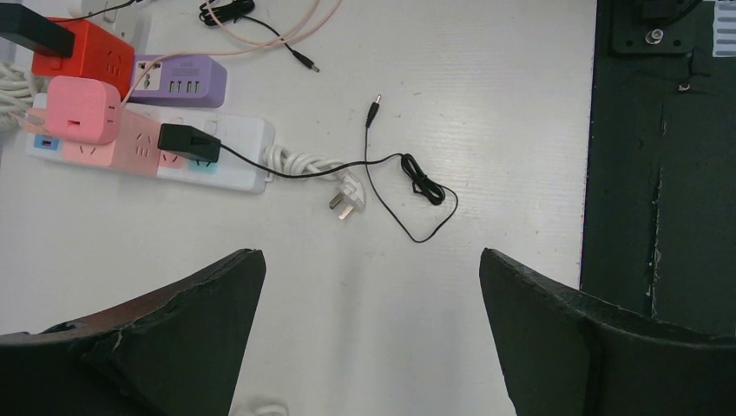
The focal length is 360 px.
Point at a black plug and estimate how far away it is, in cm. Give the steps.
Location: (185, 140)
Edges: (186, 158), (192, 127)
Size in the image = √((192 - 186)² + (158 - 127)²) = 32 px
Actual size ≈ 3.2 cm
Distance = focal length × actual size / size in the image = 360 × 3.2 / 32 = 36.0 cm
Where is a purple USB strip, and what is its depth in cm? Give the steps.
Location: (185, 81)
Edges: (143, 79), (225, 82)
Size in the image = √((225 - 143)² + (82 - 79)²) = 82 px
Actual size ≈ 10.1 cm
Distance = focal length × actual size / size in the image = 360 × 10.1 / 82 = 44.3 cm
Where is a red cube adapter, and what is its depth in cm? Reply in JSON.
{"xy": [103, 56], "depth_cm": 40.6}
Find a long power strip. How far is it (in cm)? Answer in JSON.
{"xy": [246, 133], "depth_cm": 40.9}
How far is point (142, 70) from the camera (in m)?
0.447
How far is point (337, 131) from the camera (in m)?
0.428
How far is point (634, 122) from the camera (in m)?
0.324
